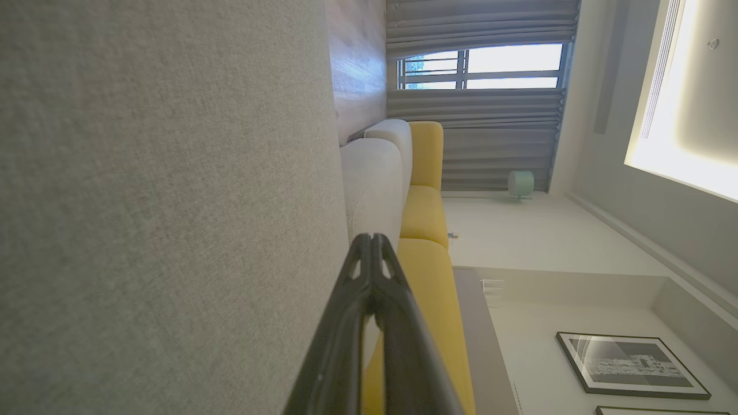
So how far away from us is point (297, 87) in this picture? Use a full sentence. Point (297, 87) has a depth from the camera of 23 cm.
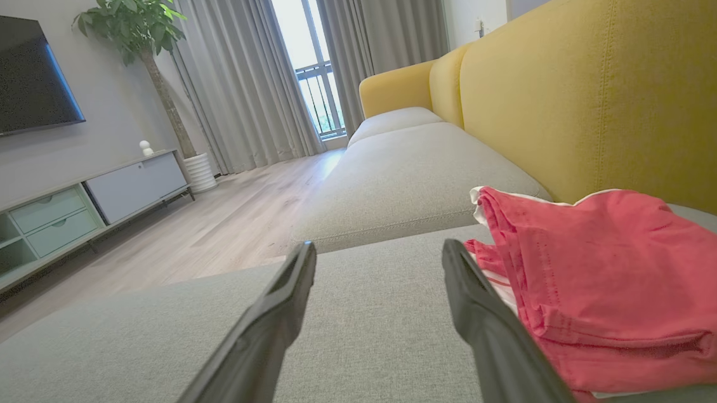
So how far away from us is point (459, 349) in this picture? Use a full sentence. Point (459, 349) has a depth from the camera of 23 cm.
